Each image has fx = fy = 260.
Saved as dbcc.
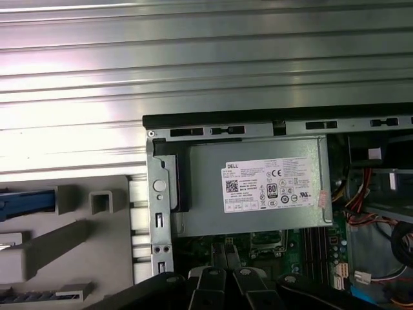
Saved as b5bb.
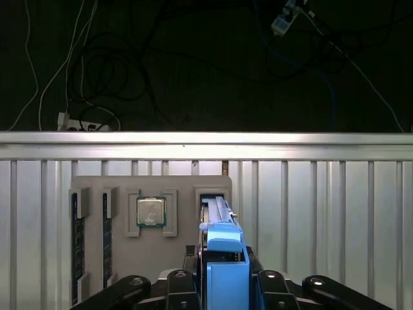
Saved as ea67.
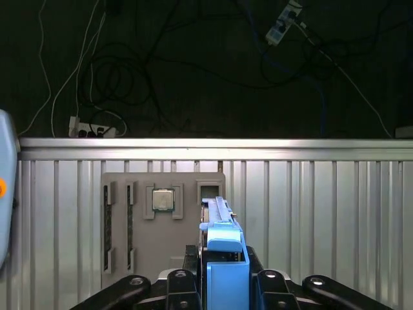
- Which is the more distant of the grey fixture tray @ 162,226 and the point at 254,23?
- the point at 254,23
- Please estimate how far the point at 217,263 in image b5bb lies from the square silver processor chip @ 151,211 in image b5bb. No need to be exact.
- 8 in
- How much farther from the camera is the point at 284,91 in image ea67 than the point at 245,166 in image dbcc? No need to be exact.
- 42 in
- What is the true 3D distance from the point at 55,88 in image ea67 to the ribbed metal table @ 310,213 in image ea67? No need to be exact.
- 52 in
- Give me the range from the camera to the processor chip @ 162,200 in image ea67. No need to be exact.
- 16 in
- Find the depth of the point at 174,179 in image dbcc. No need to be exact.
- 8 in
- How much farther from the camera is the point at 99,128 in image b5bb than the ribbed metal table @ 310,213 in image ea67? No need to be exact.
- 28 in
